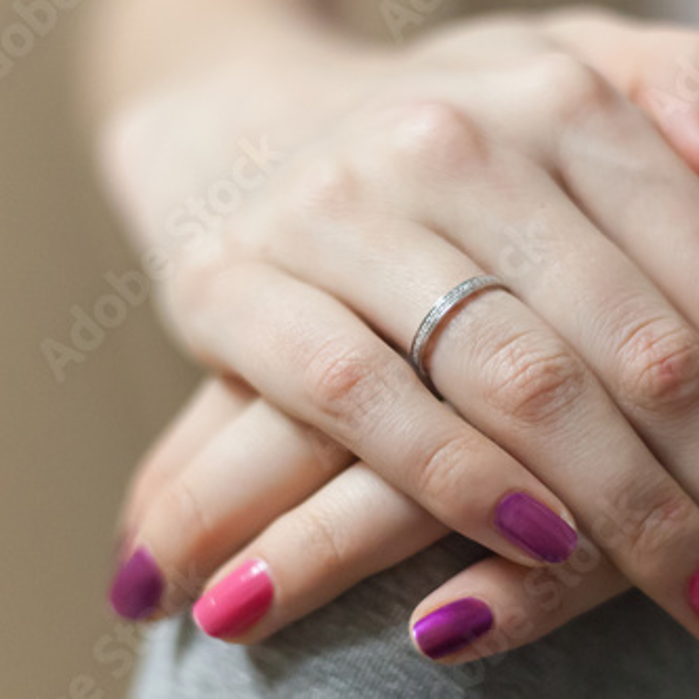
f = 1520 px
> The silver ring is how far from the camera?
0.242 m
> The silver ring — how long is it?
0.017 m
